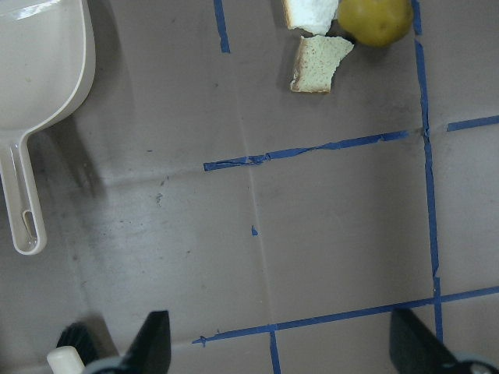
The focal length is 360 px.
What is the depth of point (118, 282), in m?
0.49
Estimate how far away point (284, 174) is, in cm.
47.2
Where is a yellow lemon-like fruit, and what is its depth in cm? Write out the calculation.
Position in the image: (376, 22)
Edges: (339, 23), (411, 23)
Span in the image = 411 - 339 = 72 px
Actual span ≈ 7.8 cm
Distance from the camera = focal length · actual span / span in the image = 360 · 7.8 / 72 = 39.0 cm
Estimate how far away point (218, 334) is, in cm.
50.8
